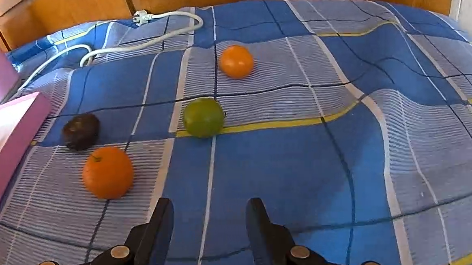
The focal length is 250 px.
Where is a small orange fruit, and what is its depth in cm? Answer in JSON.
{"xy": [236, 60], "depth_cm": 23.9}
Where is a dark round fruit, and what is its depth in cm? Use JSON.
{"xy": [81, 131], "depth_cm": 21.5}
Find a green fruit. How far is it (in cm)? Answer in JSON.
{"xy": [203, 117], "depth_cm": 18.9}
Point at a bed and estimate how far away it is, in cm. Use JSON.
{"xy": [417, 138], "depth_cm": 15.1}
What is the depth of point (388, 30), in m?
0.24
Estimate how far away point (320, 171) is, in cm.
15.5
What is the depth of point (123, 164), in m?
0.17
